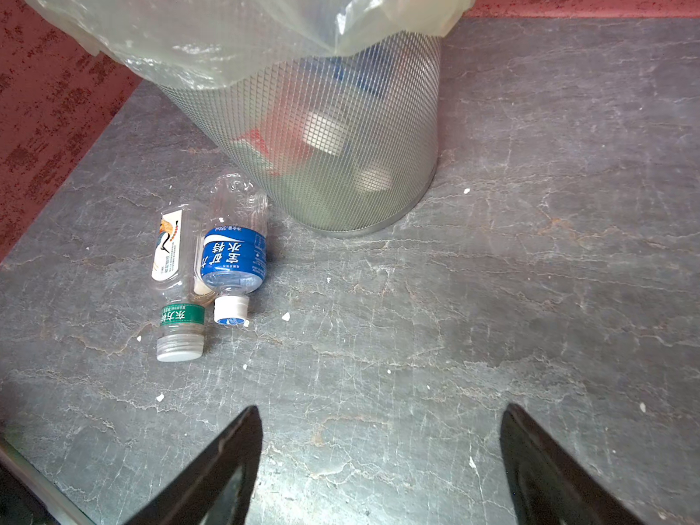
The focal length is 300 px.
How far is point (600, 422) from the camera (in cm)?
23.4
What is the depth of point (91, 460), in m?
0.312
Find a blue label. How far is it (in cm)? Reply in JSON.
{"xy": [234, 245], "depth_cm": 30.5}
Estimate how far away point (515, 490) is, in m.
0.085
